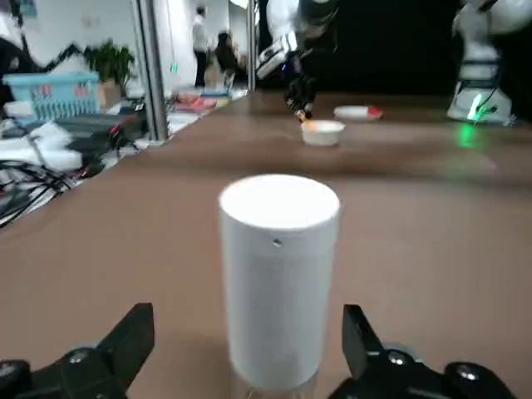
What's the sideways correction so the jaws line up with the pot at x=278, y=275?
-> 0.5 inches right
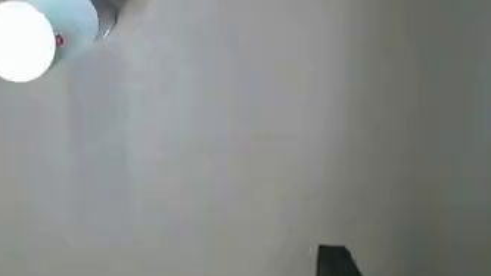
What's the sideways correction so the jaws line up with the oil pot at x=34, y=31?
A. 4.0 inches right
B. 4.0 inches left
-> B
